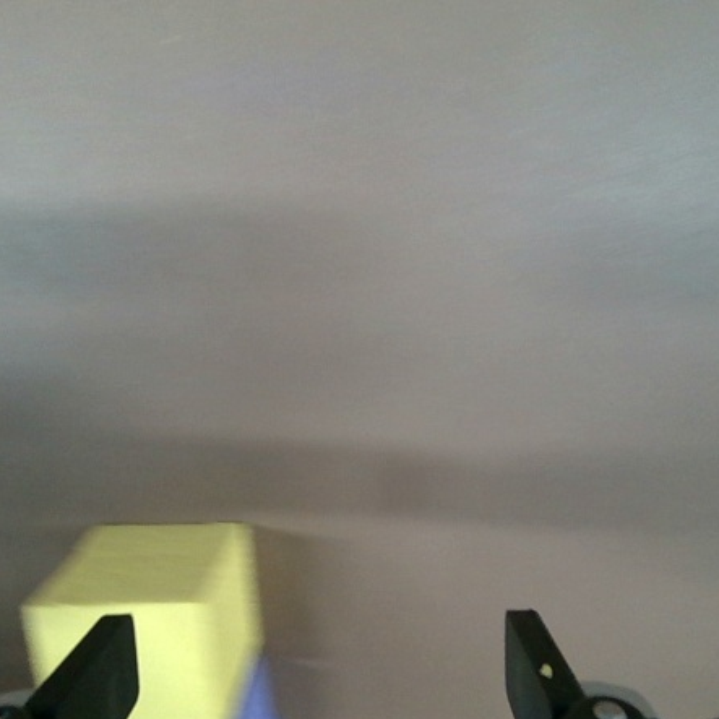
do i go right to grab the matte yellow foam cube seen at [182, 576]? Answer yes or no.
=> no
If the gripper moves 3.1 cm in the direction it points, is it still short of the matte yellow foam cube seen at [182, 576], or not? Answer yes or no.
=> yes
